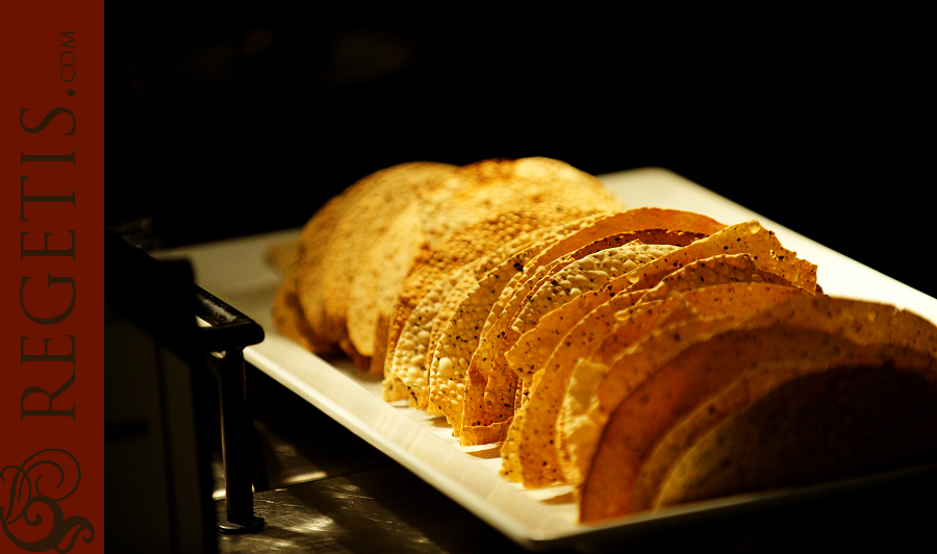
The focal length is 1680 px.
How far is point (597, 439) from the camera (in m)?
0.933
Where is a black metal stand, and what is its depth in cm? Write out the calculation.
Position in the image: (233, 407)
Endpoints: (221, 301), (246, 532)
Apparent span = √((246 - 221)² + (532 - 301)²) = 232 px
Actual span ≈ 14.0 cm
Distance from the camera = focal length · actual span / apparent span = 1680 · 14.0 / 232 = 101.4 cm
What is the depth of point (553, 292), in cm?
104.6
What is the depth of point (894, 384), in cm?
93.2
